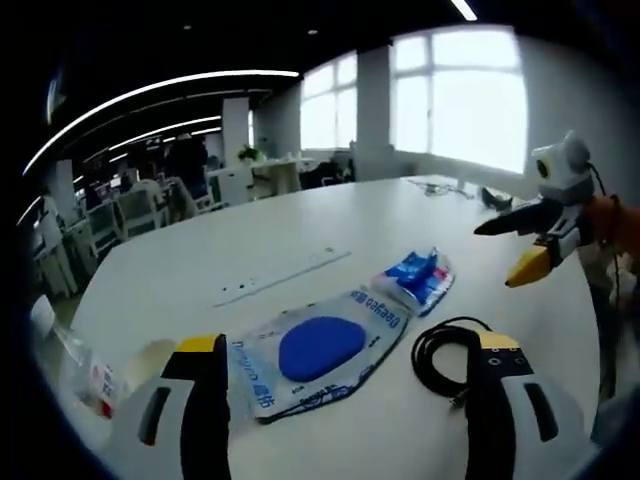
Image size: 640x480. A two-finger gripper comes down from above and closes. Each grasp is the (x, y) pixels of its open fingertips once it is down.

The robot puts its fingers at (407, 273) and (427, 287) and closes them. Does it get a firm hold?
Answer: Yes

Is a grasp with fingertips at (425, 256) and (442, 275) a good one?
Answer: No

